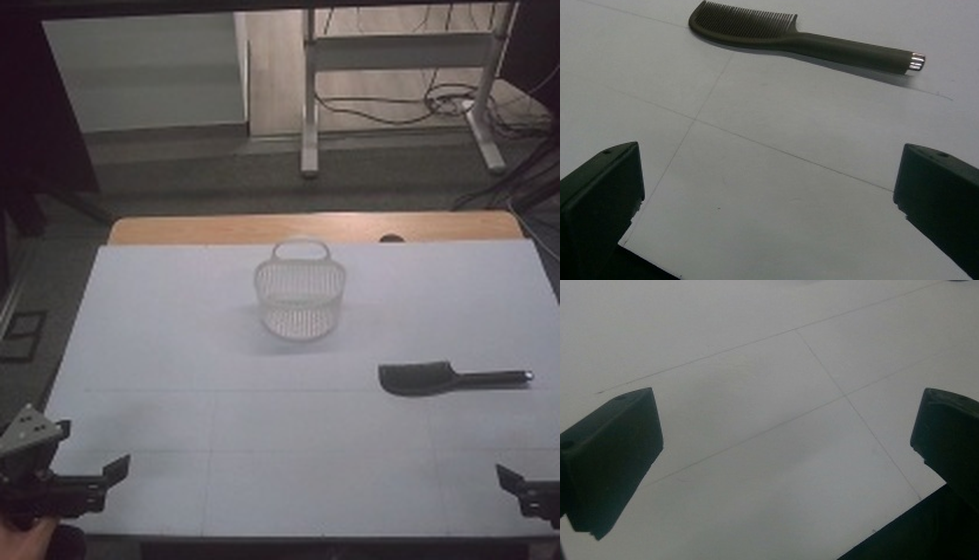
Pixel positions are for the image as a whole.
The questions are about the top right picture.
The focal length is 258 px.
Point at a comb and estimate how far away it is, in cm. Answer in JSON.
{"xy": [801, 35], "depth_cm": 22.7}
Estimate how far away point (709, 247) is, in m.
0.175
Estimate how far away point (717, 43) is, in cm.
25.0
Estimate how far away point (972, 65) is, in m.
0.216
